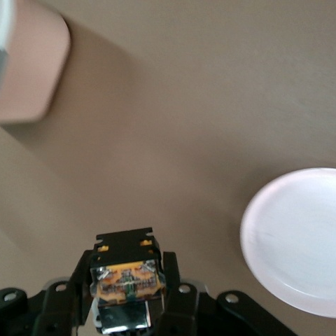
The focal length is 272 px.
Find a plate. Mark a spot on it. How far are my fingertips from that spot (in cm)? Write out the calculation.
Where the fingertips would meet: at (131, 267), depth: about 16.4 cm
Plate: at (312, 242), depth: about 33.8 cm
Forward = object depth - fingertip depth = 33.8 - 16.4 = 17.4 cm
Right of the fingertips: about 21.6 cm
Down from the fingertips: about 3.2 cm
Straight-line distance = sqrt(forward^2 + right^2 + down^2) = sqrt(17.4^2 + 21.6^2 + 3.2^2) = 27.9 cm
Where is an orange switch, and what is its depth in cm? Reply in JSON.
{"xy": [127, 279], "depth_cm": 13.1}
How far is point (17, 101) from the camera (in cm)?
40.7
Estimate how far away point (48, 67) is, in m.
0.429
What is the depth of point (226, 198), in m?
0.383
